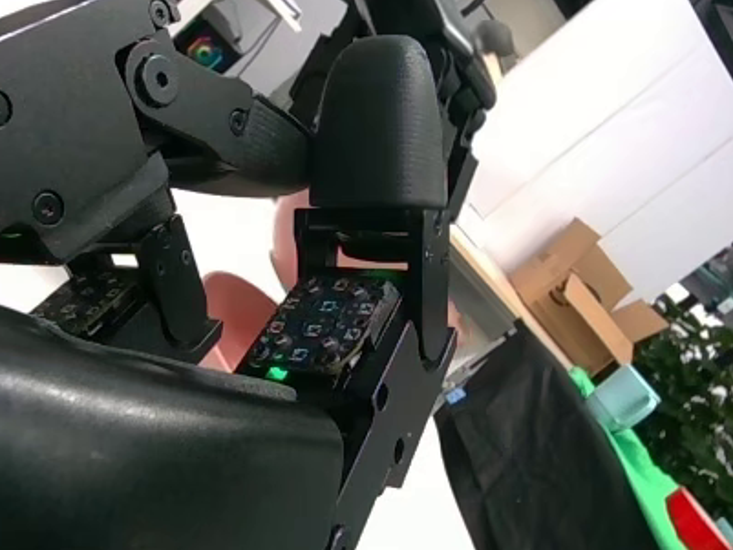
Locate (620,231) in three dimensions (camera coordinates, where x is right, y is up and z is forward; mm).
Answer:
(866, 150, 2465)

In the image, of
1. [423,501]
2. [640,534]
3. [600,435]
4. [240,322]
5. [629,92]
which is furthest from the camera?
[629,92]

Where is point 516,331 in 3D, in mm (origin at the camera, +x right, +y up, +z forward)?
(254, -96, 1232)

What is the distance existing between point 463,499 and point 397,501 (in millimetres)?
576

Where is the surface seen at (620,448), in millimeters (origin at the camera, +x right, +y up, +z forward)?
(364, -249, 1040)

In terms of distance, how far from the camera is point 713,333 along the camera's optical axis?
13.174ft

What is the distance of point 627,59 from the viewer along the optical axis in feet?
7.402

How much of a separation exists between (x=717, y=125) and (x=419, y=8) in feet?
7.765

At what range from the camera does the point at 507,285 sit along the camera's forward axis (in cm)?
228.5

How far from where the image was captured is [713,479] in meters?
3.698

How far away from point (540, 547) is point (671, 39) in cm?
184.3

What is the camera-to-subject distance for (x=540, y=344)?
120.0cm

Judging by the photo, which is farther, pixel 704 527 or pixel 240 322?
pixel 704 527

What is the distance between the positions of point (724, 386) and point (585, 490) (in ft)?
11.071

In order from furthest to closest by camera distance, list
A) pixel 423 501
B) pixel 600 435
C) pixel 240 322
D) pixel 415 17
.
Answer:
pixel 600 435 > pixel 423 501 > pixel 240 322 > pixel 415 17

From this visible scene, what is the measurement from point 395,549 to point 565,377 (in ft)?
2.420

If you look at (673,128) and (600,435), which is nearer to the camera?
(600,435)

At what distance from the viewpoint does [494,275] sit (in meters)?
2.234

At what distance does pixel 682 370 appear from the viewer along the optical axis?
3904 millimetres

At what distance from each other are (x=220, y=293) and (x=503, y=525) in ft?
2.572

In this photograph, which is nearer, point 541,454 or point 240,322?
point 240,322

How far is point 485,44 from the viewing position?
2.518 metres

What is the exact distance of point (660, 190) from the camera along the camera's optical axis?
243.1 cm
